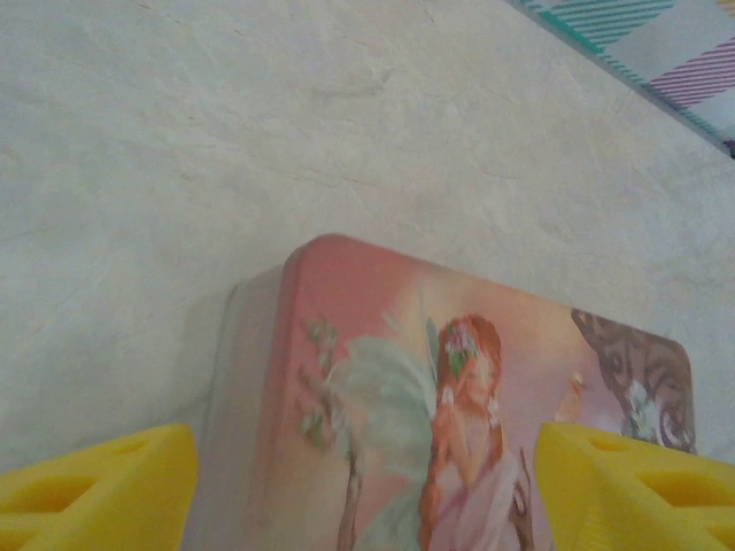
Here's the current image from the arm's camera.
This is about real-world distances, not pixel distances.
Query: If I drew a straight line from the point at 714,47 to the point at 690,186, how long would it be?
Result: 13.9 centimeters
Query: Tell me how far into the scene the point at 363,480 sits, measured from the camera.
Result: 13.2 centimeters
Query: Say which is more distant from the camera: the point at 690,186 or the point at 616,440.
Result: The point at 690,186
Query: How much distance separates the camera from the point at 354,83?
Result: 26.6 centimeters
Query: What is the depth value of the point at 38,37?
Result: 18.3 centimeters
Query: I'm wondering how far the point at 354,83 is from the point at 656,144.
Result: 37.3 centimeters
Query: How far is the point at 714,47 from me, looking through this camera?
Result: 45.3 centimeters
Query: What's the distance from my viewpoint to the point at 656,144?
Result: 46.8 centimeters
